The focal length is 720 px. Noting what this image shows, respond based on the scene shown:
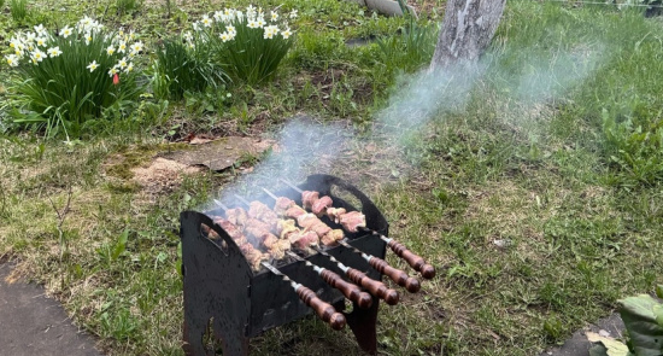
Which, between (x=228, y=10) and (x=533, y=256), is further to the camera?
(x=228, y=10)

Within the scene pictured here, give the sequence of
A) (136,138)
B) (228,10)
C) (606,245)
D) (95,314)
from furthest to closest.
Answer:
(228,10), (136,138), (606,245), (95,314)

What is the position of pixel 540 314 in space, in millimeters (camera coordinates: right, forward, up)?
(835, 2899, -544)

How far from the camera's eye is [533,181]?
153 inches

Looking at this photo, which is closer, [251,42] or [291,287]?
[291,287]

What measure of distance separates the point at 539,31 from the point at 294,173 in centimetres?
248

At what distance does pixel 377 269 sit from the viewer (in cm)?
235

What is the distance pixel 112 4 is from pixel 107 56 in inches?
114

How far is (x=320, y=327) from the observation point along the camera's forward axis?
9.19ft

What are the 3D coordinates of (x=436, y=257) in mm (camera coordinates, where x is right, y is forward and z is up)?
(468, 3216, -353)

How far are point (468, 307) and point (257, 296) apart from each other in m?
1.10

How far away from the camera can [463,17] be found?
15.0 ft

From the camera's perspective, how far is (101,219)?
3390 millimetres

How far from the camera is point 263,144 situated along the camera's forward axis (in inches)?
164

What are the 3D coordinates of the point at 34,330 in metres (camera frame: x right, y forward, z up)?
(-1.12, 2.73, -0.57)

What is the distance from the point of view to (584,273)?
3136 mm

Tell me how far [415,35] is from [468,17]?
591 millimetres

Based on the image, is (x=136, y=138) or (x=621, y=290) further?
(x=136, y=138)

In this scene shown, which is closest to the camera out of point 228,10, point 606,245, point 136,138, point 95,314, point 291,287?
point 291,287

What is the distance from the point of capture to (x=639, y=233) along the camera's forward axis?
3461 mm

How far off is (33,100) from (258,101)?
4.40 ft

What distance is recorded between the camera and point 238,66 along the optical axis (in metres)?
4.71

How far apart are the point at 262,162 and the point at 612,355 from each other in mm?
2100
